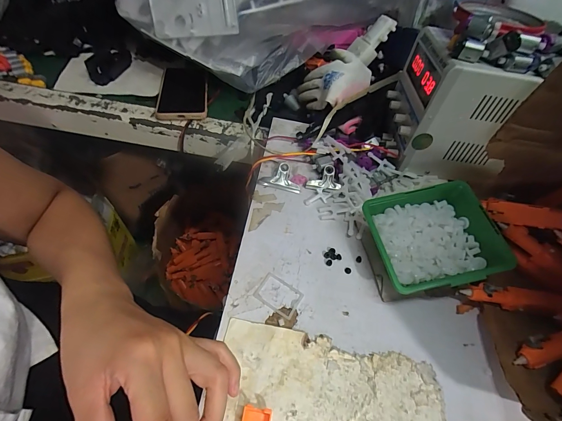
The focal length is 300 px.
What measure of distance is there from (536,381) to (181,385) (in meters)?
0.312

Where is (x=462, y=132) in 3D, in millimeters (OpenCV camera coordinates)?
(216, -93, 359)

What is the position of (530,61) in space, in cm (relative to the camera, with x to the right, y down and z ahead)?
(25.3, -15.1, 30.5)

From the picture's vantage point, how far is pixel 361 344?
0.979ft

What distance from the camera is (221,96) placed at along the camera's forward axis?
1.817 ft

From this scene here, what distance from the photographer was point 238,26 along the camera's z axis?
426 mm

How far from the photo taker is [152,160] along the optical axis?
90.0 cm

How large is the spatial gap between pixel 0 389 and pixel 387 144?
18.11 inches

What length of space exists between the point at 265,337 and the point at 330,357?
0.212ft

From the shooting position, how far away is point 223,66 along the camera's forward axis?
473 mm

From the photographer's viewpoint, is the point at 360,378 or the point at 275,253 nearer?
the point at 360,378

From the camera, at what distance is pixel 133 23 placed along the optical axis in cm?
48.2

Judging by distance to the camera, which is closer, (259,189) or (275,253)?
(275,253)

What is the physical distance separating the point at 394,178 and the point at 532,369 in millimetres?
246

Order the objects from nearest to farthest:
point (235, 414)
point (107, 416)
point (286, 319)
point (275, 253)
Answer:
1. point (107, 416)
2. point (235, 414)
3. point (286, 319)
4. point (275, 253)

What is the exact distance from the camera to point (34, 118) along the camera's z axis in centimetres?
48.1

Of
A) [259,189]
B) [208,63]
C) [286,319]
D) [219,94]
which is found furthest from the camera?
[219,94]

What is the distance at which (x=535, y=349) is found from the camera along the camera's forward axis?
0.277 meters

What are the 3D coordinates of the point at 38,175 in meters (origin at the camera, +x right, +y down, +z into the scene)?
(-0.255, -0.037, 0.318)

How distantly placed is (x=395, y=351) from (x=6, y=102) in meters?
0.640

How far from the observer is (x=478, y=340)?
0.312 meters

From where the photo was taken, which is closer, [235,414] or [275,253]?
[235,414]

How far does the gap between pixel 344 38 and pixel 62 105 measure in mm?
477
